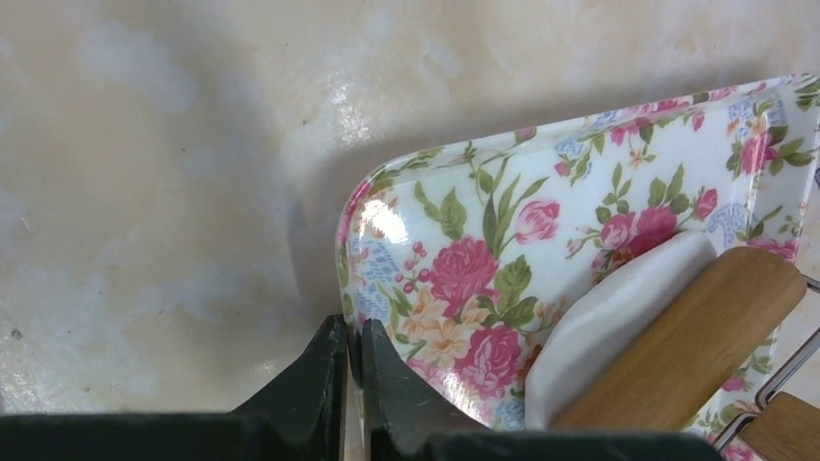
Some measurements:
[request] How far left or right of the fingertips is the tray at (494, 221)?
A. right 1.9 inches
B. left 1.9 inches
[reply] A
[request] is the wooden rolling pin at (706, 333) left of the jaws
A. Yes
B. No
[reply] B
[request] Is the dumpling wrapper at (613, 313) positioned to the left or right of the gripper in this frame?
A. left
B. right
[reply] B
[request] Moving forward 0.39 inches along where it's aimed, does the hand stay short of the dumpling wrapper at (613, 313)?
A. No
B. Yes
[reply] B
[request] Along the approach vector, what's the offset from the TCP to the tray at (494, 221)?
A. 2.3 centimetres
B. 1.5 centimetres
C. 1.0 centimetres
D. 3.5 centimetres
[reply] D
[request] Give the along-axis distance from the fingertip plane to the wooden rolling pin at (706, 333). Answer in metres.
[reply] 0.012 metres
